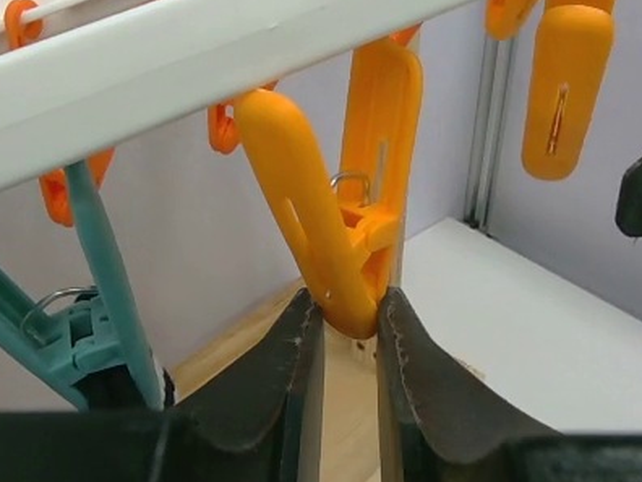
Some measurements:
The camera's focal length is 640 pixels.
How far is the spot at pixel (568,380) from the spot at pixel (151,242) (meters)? Roughly 0.452 m in a straight line.
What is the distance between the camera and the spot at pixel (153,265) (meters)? About 0.618 m.
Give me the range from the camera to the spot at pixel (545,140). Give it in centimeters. It's roughly 15.4 cm from the lens.
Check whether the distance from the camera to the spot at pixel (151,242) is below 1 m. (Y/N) Y
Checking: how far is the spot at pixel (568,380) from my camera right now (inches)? Estimated at 26.3 in.
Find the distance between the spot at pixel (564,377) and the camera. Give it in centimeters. About 66.9 cm.
